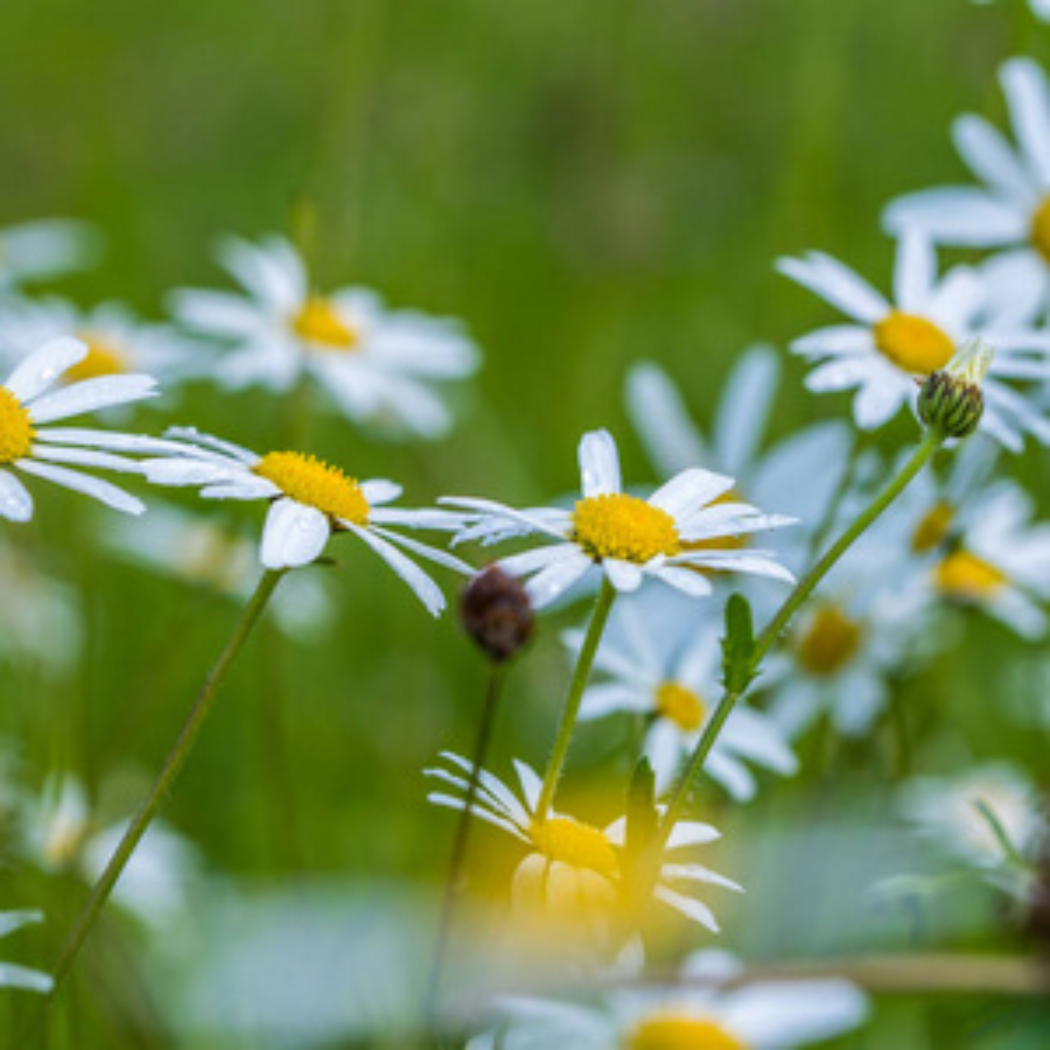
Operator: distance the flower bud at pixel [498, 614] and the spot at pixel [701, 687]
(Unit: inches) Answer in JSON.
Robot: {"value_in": 3.7}
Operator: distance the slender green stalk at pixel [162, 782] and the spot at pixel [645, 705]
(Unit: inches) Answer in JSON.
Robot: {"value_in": 3.5}
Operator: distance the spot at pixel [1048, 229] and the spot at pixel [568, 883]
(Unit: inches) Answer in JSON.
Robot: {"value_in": 6.7}
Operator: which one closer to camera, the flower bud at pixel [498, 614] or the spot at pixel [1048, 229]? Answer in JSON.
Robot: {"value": "flower bud at pixel [498, 614]"}
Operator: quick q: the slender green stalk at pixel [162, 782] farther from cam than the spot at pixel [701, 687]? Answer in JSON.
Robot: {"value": false}
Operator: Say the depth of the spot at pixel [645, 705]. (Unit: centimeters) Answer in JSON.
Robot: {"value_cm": 38.9}
